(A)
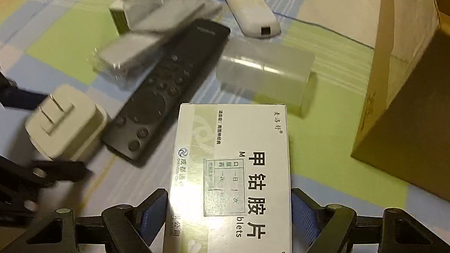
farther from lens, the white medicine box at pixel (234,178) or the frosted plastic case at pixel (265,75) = The frosted plastic case.
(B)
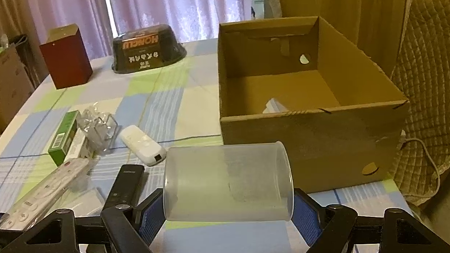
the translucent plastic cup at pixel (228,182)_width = 3.9 cm.
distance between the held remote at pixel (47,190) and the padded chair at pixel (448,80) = 85.3 cm.
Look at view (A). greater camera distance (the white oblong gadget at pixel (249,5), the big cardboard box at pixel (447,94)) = The white oblong gadget.
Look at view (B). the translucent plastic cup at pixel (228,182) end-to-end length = 6.2 cm.
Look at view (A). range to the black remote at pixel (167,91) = 21.0 cm.
